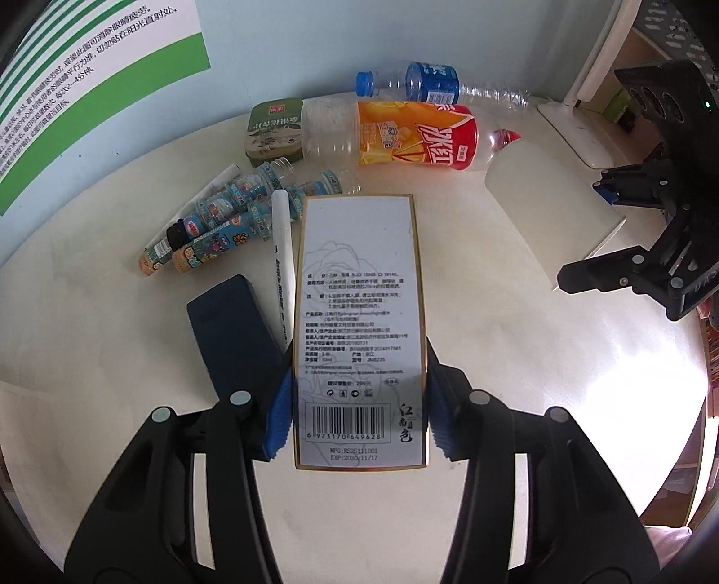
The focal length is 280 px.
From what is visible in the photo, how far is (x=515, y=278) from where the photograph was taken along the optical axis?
248 millimetres

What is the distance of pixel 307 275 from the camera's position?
105mm

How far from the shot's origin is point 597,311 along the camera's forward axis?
24.0 centimetres

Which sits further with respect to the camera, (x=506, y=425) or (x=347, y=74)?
(x=347, y=74)

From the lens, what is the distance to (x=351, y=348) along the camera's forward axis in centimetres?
9.8

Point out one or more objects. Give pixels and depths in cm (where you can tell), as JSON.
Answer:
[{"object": "dark navy block", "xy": [234, 333], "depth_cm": 18.6}, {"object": "white box", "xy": [360, 333], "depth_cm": 9.9}, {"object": "white marker", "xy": [282, 252]}, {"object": "glossy cream table", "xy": [562, 382], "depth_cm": 20.9}, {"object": "green tin", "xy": [275, 130], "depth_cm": 25.7}]

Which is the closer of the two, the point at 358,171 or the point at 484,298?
the point at 484,298

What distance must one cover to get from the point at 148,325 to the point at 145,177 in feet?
0.725

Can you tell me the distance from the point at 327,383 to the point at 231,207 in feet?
0.654

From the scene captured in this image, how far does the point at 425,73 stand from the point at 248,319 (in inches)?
13.20

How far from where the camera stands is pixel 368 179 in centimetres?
28.0

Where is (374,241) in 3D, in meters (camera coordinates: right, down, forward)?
(0.005, -0.017, 0.111)

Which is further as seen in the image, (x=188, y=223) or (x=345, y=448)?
(x=188, y=223)

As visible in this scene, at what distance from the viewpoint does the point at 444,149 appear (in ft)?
0.769

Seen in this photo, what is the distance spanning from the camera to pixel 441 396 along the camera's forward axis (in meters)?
0.080

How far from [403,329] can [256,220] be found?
6.73 inches

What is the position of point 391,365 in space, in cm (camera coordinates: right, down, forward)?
(1.1, 2.9, 9.6)

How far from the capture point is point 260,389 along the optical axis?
0.269ft
